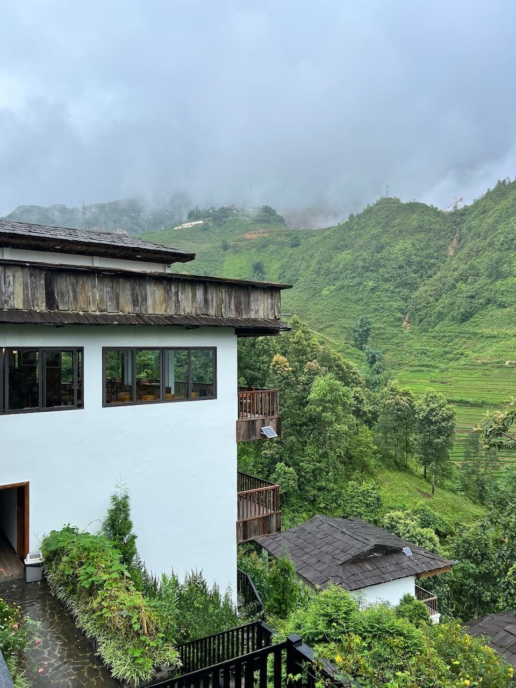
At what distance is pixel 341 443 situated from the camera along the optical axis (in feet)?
89.9

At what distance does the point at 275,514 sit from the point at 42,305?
21.9 ft

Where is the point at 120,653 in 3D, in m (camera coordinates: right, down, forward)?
(-1.47, 3.31, 4.98)

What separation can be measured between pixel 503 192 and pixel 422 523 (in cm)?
6224

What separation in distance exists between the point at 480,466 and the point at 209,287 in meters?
31.2

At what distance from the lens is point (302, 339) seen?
30.1 m

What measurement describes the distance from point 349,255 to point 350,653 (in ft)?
219

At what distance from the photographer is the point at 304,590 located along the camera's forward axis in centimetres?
1138

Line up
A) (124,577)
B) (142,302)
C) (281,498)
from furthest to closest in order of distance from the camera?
(281,498), (142,302), (124,577)

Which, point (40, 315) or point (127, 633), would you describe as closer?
point (127, 633)

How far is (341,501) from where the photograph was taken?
1020 inches

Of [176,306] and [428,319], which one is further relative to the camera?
[428,319]

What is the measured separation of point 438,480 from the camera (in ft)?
107

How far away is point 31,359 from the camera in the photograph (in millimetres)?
7285

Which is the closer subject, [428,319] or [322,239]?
[428,319]

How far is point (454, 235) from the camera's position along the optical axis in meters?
68.2

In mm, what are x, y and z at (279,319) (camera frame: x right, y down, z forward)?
(444, -523, 9742)

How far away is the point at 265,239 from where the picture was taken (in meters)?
76.7

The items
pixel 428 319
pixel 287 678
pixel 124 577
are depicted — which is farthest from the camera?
pixel 428 319

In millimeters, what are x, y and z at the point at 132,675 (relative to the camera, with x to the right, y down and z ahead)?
(-1273, 3360, 4719)

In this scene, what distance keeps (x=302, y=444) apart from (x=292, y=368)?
15.2ft

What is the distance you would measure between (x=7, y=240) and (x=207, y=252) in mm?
63543

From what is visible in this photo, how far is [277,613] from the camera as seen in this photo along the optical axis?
9141mm
